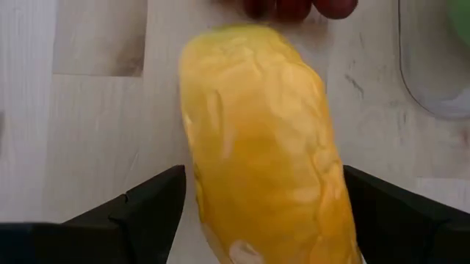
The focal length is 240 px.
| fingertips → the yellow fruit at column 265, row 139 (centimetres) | 4 |
